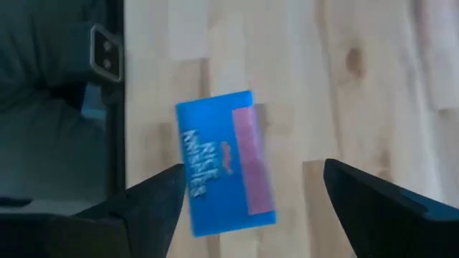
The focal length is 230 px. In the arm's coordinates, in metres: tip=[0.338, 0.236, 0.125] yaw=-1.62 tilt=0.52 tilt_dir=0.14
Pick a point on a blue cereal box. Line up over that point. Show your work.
Blue cereal box: at (226, 161)
Where the gripper would land: (255, 168)
Gap right in the image ≈ -0.015 m
Gap up in the image ≈ 0.003 m
Image right, in the arm's axes = (cos(yaw), sin(yaw)) = (cos(-1.62), sin(-1.62)) = (-0.049, -0.999)
Image up, in the arm's axes = (-sin(yaw), cos(yaw)) = (0.999, -0.049)
Move = gap right * image right + gap up * image up = -0.015 * (-0.049, -0.999) + 0.003 * (0.999, -0.049) = (0.004, 0.015) m
Goal = tip + move = (0.338, 0.236) + (0.004, 0.015) = (0.342, 0.251) m
Length of the move = sqrt(0.004^2 + 0.015^2) = 0.016 m
Lined up before moving (within 0.02 m)? 0.016 < 0.02, so yes
